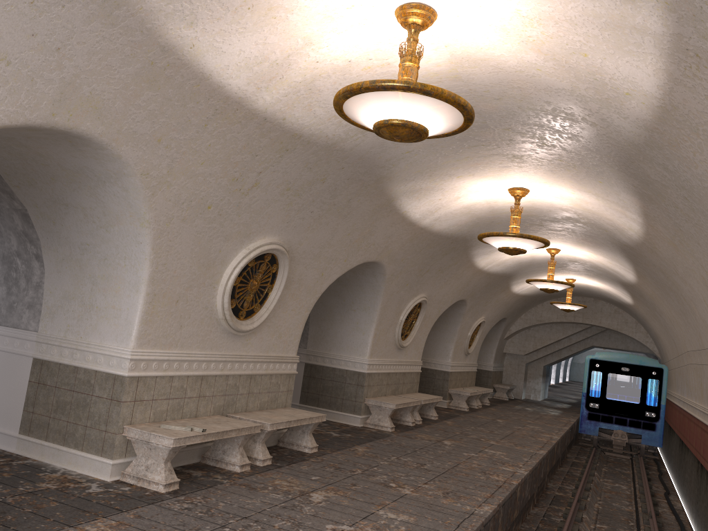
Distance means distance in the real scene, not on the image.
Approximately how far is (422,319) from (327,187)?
21.8 ft

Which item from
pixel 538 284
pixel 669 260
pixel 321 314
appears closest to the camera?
pixel 669 260

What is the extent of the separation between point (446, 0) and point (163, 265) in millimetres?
3557

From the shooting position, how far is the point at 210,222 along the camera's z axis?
624 cm

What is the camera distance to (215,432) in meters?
6.15

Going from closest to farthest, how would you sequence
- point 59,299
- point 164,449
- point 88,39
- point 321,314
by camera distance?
1. point 88,39
2. point 164,449
3. point 59,299
4. point 321,314

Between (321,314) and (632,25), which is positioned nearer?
(632,25)

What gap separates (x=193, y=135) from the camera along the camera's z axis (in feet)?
17.3

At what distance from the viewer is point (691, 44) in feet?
10.8

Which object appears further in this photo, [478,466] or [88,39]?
[478,466]

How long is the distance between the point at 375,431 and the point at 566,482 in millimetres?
5759

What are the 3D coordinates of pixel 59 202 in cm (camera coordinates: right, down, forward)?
(-282, -60, 587)

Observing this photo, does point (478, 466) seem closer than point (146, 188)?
No

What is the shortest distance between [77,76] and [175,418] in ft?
12.3

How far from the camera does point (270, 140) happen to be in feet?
19.3

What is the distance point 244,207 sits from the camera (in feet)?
21.3

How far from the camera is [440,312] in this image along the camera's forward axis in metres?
14.4

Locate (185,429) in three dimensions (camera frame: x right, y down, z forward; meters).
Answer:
(-1.65, 1.61, 6.00)

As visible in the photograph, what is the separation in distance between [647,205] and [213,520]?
5.51 metres

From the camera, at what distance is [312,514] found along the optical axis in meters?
5.53

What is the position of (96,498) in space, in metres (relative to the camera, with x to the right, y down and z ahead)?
(-2.17, 1.97, 5.17)

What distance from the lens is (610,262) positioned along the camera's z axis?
41.2ft

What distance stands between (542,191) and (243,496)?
5.70 m
